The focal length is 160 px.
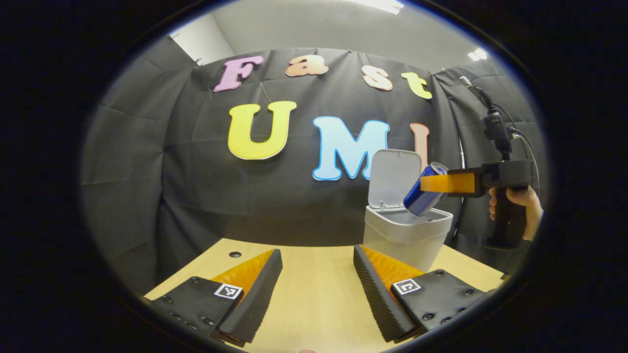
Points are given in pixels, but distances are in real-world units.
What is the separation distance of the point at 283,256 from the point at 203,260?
0.371 m

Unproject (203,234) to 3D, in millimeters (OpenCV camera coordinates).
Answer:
(-656, 362, 721)

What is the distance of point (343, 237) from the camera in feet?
2.416

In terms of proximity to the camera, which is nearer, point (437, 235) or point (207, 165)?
point (437, 235)

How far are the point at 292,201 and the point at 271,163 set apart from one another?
0.228m

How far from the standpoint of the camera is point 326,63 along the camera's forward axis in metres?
0.710

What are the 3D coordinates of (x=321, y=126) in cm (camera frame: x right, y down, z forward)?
(3.9, -30.3, 71.5)

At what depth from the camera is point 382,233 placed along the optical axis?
352mm

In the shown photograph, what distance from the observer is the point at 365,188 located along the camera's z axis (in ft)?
2.390

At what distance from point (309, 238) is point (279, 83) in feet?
3.167

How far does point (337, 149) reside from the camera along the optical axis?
719 mm

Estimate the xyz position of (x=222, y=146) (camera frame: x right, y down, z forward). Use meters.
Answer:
(-0.478, -0.206, 0.708)

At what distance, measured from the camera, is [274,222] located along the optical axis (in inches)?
28.59

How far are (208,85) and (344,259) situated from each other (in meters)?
1.425

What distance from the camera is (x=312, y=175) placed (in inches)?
28.45

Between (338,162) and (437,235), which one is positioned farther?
(338,162)

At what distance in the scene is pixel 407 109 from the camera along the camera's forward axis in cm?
73.1

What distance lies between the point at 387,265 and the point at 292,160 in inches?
26.28

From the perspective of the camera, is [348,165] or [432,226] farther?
[348,165]

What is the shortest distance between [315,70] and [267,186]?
802mm

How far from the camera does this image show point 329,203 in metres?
0.729
